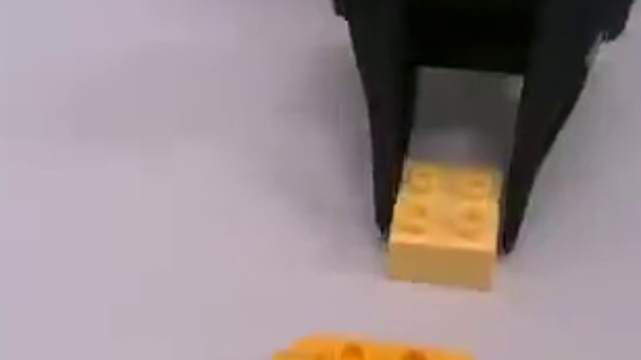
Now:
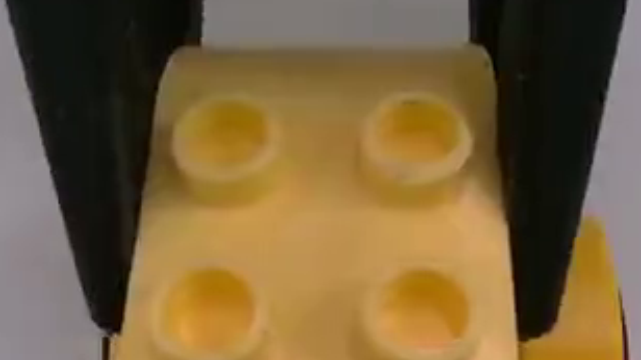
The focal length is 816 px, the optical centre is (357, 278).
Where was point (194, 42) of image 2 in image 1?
moved
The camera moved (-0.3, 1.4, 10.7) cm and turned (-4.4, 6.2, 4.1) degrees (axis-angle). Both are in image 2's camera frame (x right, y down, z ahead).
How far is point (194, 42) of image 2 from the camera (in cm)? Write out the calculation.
Match in image 1: it moved, so can't triangulate
Estimated depth: about 9.6 cm
